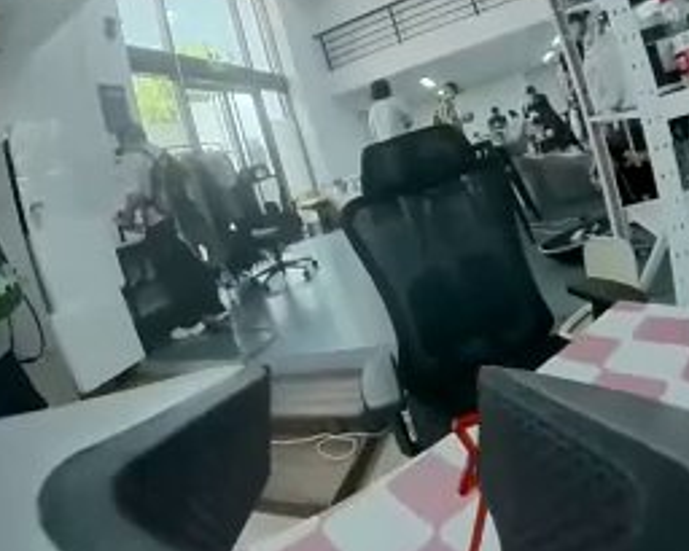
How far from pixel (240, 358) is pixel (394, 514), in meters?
My estimate is 2.254 meters.
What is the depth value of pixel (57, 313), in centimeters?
Looks like 232.7 centimeters.
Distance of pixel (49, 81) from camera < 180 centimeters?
Nope.
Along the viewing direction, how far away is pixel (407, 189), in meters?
Pixel (407, 189) sits about 1.159 meters away.
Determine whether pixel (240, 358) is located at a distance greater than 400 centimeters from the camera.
Nope.
